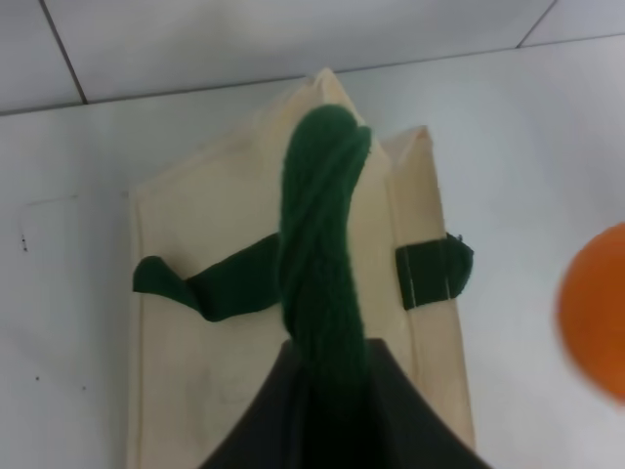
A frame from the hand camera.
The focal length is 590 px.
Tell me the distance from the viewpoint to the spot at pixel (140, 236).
about 44.8 cm
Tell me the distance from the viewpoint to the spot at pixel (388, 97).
about 51.1 cm
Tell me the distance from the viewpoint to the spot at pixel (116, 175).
about 45.8 cm
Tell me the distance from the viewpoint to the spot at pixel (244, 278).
about 41.8 cm
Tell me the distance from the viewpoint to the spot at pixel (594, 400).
about 48.4 cm
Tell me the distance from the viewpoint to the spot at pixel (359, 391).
about 10.0 cm
